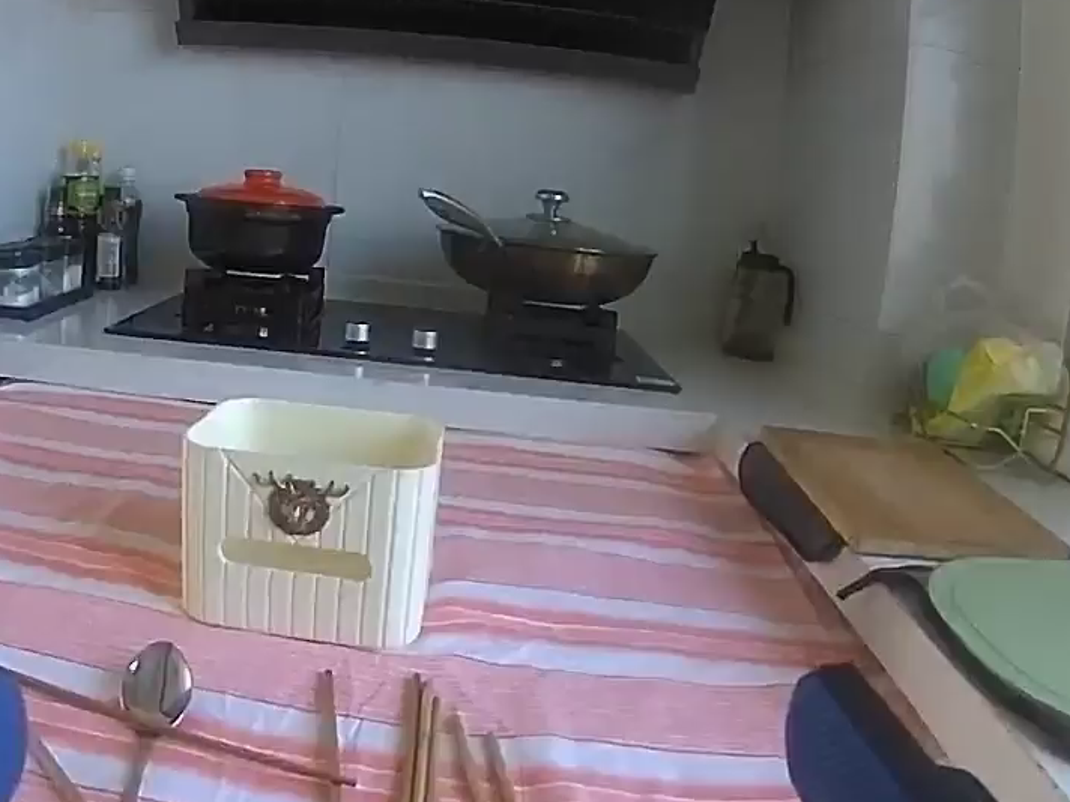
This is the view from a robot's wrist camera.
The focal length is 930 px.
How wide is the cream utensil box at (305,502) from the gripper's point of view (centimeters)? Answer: 15.8 cm
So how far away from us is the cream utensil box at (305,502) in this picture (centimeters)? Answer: 55.9 cm
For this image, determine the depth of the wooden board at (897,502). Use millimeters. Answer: 714 mm
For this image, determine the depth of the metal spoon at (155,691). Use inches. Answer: 18.8 in
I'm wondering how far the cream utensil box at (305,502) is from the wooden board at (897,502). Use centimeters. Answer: 51.2 cm
